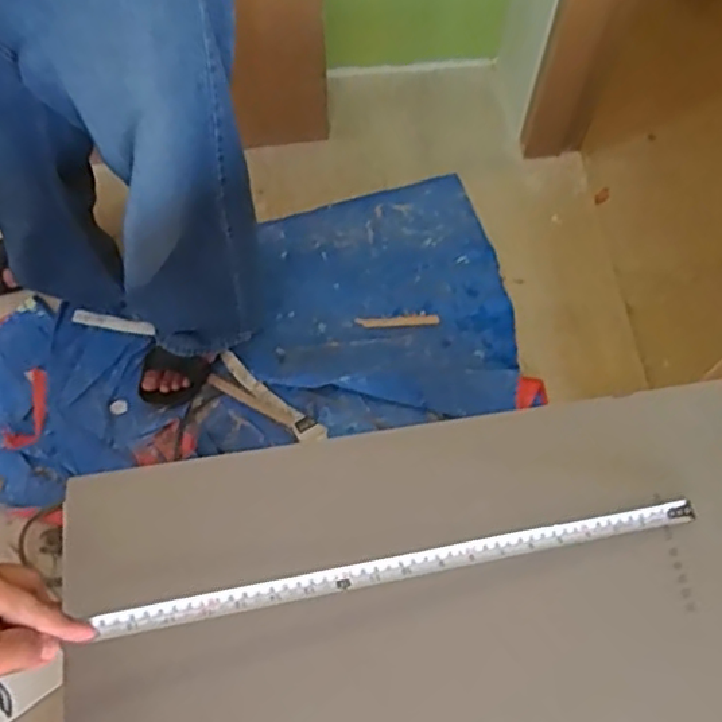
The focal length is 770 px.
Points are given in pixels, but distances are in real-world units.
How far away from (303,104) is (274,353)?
505 mm

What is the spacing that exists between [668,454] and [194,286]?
736mm

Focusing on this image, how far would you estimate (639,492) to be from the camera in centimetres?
65.6

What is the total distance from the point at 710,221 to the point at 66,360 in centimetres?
131.9

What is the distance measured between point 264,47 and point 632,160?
2.764ft

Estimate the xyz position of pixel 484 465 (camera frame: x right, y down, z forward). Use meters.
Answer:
(0.108, 0.091, 0.676)

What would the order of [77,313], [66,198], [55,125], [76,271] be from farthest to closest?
[77,313]
[76,271]
[66,198]
[55,125]

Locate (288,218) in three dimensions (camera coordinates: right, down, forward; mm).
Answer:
(-144, -285, 1550)

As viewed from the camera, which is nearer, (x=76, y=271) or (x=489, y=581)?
(x=489, y=581)

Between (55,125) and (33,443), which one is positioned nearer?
(55,125)

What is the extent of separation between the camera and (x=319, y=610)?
0.634 meters

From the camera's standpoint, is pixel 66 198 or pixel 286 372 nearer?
pixel 66 198

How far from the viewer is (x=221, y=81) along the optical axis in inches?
32.94

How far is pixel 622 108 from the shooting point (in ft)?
5.703

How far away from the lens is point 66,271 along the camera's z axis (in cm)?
126.2

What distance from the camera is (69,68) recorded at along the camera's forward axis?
0.747 m

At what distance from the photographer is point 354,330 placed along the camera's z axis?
1432 mm

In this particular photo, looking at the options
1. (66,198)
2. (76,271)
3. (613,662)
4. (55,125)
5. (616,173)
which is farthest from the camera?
(616,173)

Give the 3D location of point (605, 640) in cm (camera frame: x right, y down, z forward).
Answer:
(20.4, 23.3, 64.4)

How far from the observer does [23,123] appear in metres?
0.900

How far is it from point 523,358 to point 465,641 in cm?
88.0

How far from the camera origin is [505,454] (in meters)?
0.678

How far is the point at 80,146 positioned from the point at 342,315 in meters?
0.581
